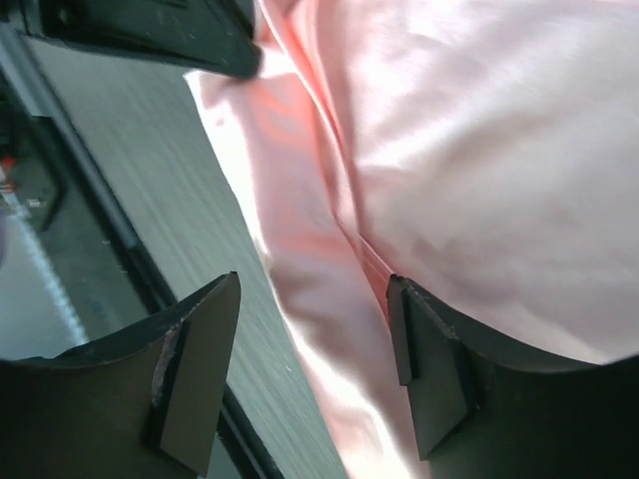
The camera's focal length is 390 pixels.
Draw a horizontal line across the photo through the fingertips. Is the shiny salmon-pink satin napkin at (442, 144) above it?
yes

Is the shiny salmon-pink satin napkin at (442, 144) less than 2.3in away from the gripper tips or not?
no

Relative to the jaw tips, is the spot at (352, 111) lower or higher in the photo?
higher

